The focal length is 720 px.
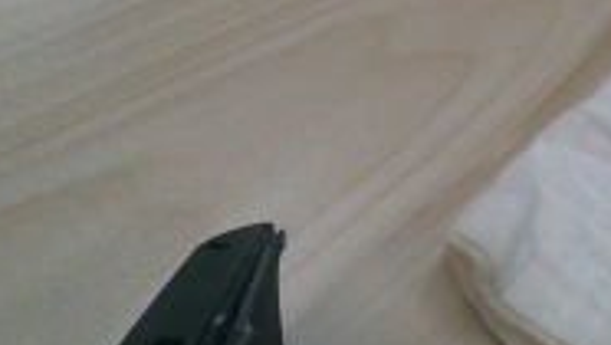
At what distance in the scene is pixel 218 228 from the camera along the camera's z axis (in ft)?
0.47

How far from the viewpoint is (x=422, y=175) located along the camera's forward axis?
15.9 cm

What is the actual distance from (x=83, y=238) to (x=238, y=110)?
1.70 inches

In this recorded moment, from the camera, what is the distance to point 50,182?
0.14 meters

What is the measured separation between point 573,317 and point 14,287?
0.11m

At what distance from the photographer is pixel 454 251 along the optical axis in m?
0.14

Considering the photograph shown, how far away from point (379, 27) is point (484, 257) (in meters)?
0.07

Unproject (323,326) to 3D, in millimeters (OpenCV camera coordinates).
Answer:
(4, 30, 135)

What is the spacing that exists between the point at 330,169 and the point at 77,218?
51 millimetres

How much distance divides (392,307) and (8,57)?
94 mm

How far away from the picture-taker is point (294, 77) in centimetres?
16.8

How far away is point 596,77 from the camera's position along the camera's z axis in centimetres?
18.8

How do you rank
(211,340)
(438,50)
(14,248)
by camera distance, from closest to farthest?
(211,340)
(14,248)
(438,50)

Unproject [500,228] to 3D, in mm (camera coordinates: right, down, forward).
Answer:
(41, 12, 144)

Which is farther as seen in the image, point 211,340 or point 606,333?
point 606,333

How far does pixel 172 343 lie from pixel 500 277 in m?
0.09

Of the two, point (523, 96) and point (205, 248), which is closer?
point (205, 248)

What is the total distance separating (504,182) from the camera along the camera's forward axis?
0.15 metres

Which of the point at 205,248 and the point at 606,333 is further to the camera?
the point at 606,333

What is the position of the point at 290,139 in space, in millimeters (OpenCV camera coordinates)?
(-3, -7, 158)

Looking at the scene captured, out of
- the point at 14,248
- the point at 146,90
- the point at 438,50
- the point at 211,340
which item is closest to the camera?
the point at 211,340

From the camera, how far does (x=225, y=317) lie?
3.07 inches

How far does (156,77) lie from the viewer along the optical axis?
0.16 meters
